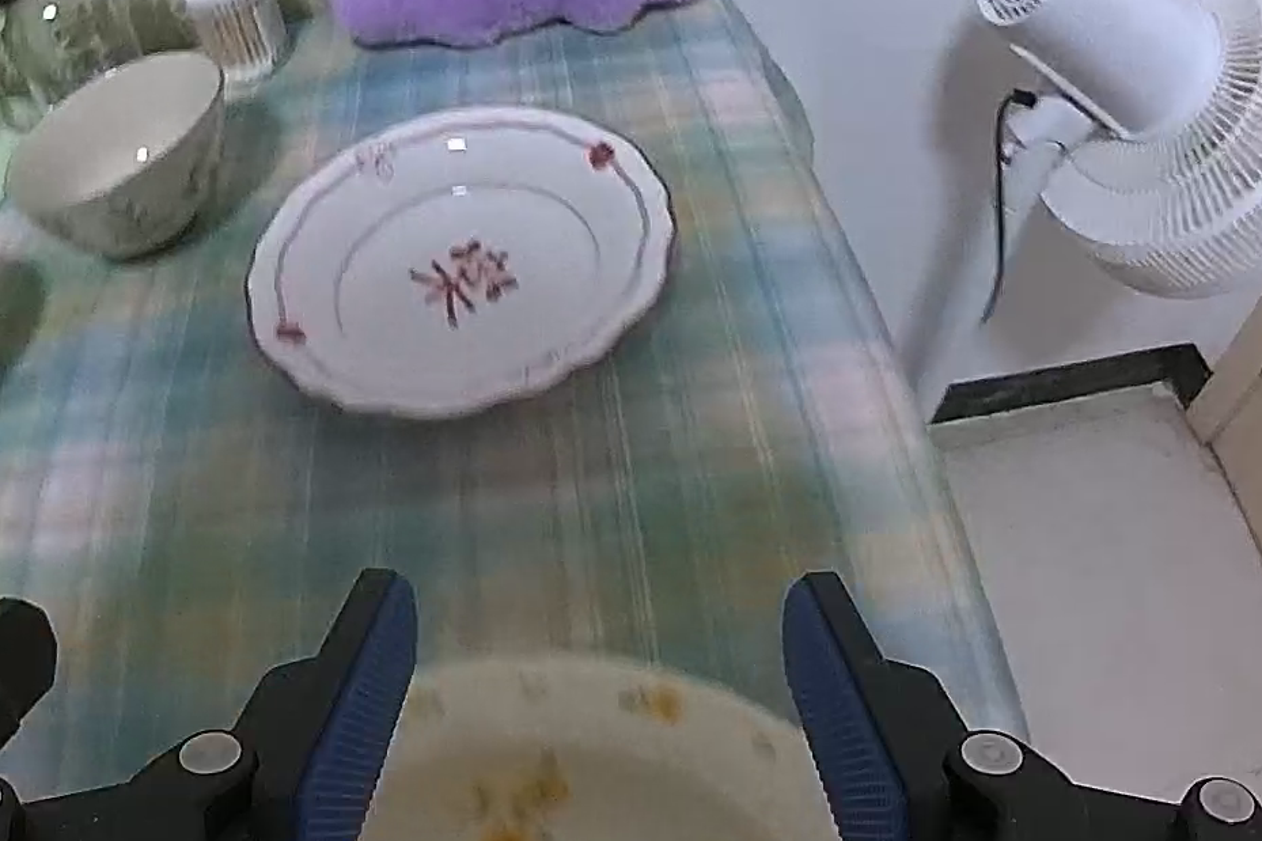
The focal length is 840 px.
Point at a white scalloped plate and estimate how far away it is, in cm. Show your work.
Position in the image: (478, 253)
Edge pixels: (251, 323), (668, 198)
Apparent span = sqrt((668 - 251)**2 + (323 - 198)**2) = 435 px
Physical span ~ 17.5 cm
Depth = focal length * physical span / apparent span = 840 * 17.5 / 435 = 33.8 cm
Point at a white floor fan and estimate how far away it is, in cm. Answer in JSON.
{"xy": [1196, 136], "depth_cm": 41.9}
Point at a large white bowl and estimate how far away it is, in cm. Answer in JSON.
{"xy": [139, 180], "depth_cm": 32.6}
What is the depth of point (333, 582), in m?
0.28
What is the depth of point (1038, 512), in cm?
104.1
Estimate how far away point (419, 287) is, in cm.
35.5
